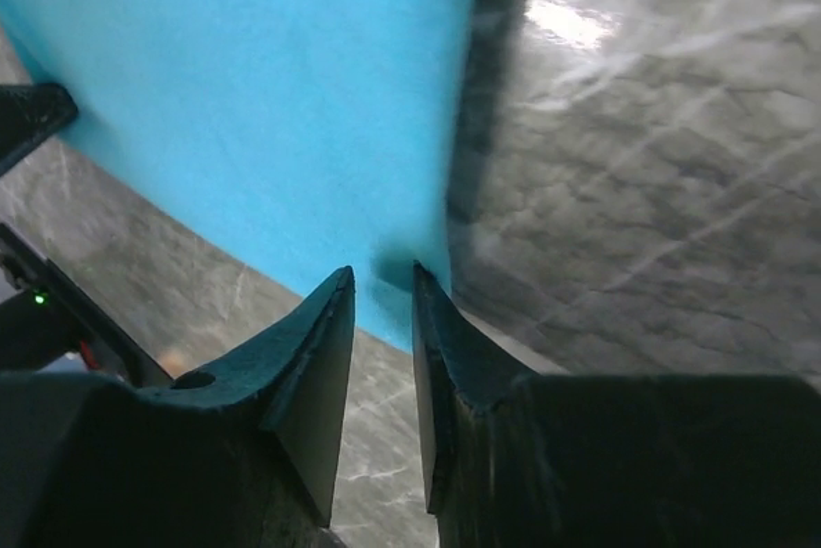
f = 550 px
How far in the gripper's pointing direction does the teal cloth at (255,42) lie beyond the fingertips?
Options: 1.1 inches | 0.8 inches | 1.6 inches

1.6 inches

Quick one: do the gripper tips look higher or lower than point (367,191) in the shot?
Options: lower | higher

lower

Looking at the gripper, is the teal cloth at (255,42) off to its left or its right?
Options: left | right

left

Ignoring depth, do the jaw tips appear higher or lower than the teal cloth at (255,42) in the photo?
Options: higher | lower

lower

